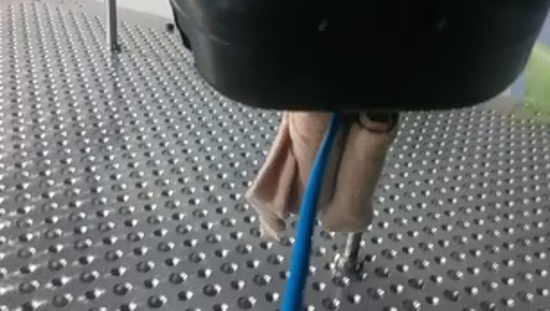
camera range gap pixel [430, 133] over pixel [322, 297]	21.4 centimeters
farther from camera (pixel [9, 227] vs pixel [207, 306])	pixel [9, 227]
farther object (pixel [371, 239] | pixel [184, 150])	pixel [184, 150]
lens-to-slim steel pin at [351, 256] distance	31.2 centimeters
